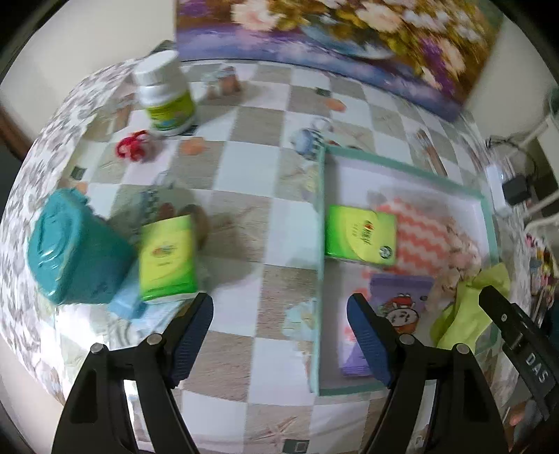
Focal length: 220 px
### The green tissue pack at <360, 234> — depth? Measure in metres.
0.172 metres

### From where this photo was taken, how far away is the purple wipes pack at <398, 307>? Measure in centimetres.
14.4 centimetres

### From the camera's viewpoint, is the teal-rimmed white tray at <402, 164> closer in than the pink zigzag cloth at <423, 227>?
no

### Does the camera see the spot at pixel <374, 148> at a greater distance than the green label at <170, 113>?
yes

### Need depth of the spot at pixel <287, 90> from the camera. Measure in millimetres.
262 millimetres

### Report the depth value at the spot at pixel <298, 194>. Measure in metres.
0.217 metres

